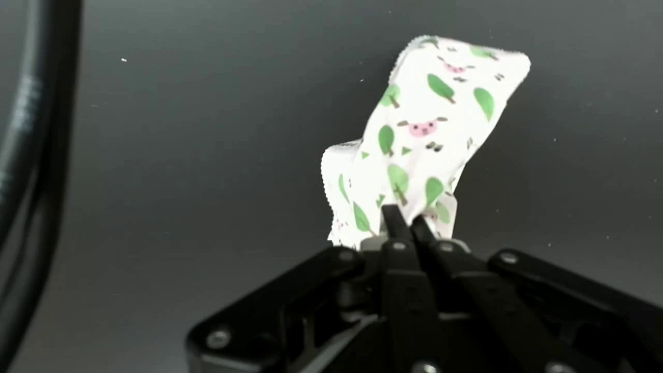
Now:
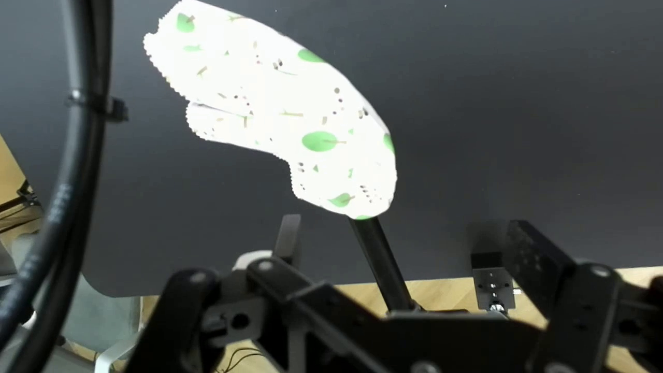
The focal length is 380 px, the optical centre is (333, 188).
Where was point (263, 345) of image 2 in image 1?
on the gripper
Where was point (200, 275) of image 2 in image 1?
on the gripper
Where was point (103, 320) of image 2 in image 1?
out of view
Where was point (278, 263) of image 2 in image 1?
on the gripper
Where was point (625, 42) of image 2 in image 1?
out of view
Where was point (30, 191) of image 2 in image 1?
out of view
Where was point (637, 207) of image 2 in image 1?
out of view
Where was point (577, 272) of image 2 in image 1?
on the gripper
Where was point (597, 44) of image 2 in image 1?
out of view
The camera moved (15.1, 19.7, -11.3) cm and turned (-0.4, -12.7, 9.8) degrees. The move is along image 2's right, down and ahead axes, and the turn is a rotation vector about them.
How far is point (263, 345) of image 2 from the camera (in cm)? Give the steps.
In image 1: it moves with the camera, so can't triangulate
Depth by eye ≈ 11.4 cm
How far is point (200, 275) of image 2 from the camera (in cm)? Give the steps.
In image 1: it moves with the camera, so can't triangulate
Depth by eye ≈ 10.7 cm
